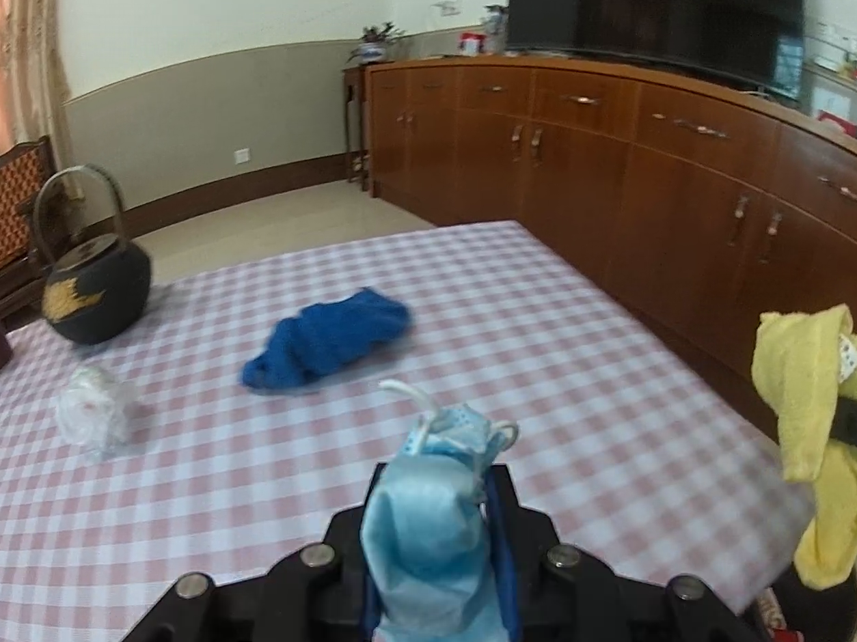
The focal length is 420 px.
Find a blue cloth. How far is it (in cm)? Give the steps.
Location: (329, 339)
Opposite edges: (308, 306), (336, 373)
Apparent size = √((336 - 308)² + (373 - 306)²) = 73 px
Actual size ≈ 5.3 cm
Depth = focal length · actual size / apparent size = 420 · 5.3 / 73 = 30.5 cm
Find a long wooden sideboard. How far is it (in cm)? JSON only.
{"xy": [689, 178], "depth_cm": 79.6}
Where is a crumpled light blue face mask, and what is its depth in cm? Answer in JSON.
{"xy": [430, 541], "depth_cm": 7.9}
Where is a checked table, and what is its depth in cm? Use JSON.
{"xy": [588, 384], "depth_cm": 30.1}
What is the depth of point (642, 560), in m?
0.189
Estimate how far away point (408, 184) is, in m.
1.862
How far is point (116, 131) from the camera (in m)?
1.518
